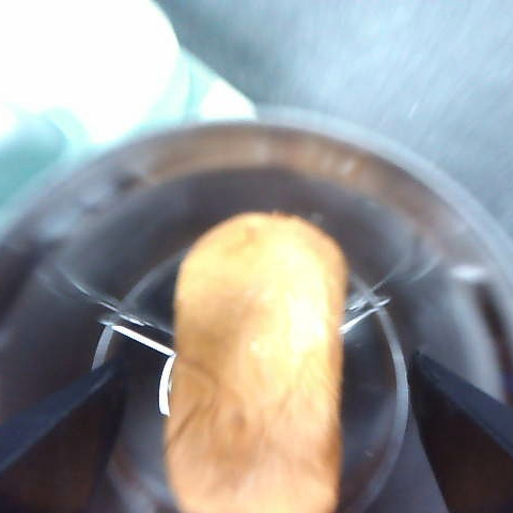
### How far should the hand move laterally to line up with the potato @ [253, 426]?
Left by 0.005 m

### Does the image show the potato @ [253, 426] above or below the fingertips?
Below

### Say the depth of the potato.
0.119 m

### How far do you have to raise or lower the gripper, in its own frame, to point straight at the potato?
Down by 0.010 m

